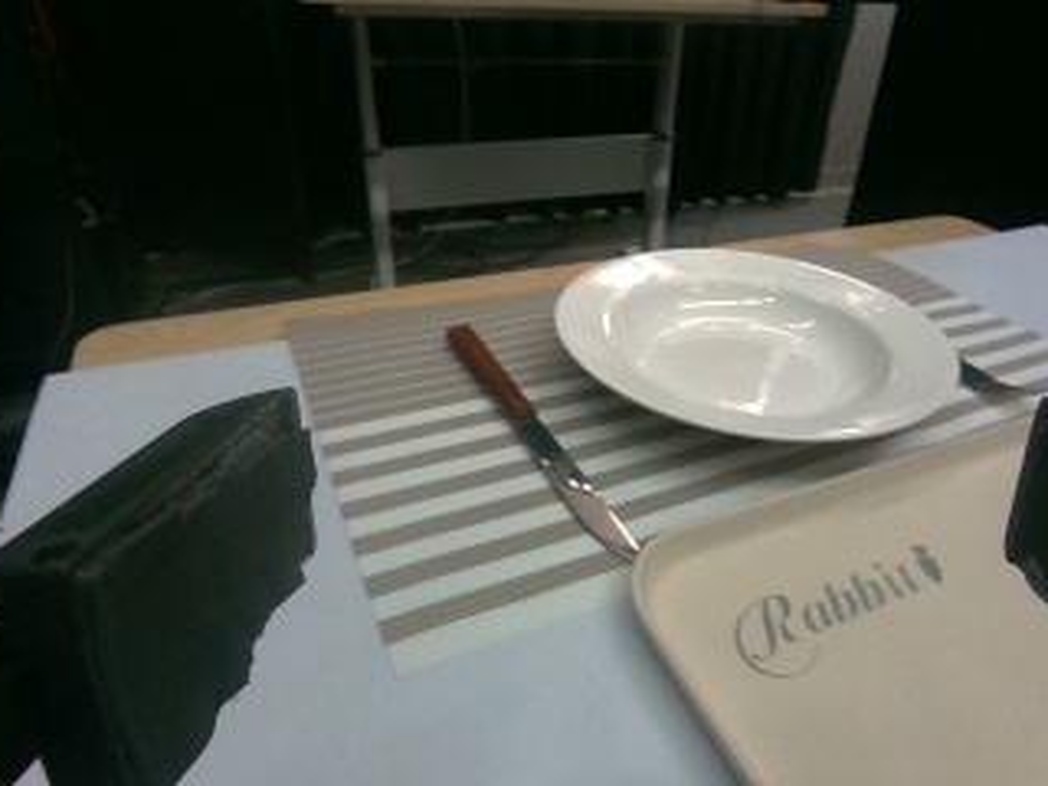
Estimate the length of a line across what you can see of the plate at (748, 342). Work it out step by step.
Actual size: about 20.3 cm
Edges: (559, 312), (953, 378)
Size in pixels = sqrt((953 - 559)^2 + (378 - 312)^2) = 399 px
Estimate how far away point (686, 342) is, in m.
0.42
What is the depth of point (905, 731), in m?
0.22
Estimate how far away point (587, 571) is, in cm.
27.7
